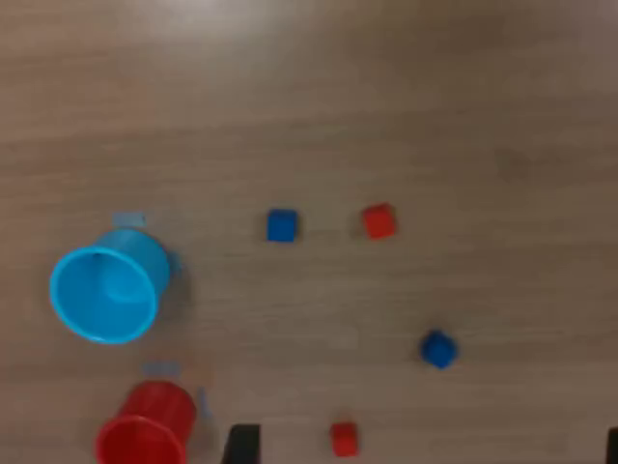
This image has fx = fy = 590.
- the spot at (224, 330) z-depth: 63.4 centimetres.
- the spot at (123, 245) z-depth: 55.5 centimetres.
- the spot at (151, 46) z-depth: 53.8 centimetres.
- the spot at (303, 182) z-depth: 57.0 centimetres.
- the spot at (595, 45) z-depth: 51.0 centimetres.
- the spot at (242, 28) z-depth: 52.7 centimetres.
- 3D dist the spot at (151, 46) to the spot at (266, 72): 10.7 centimetres.
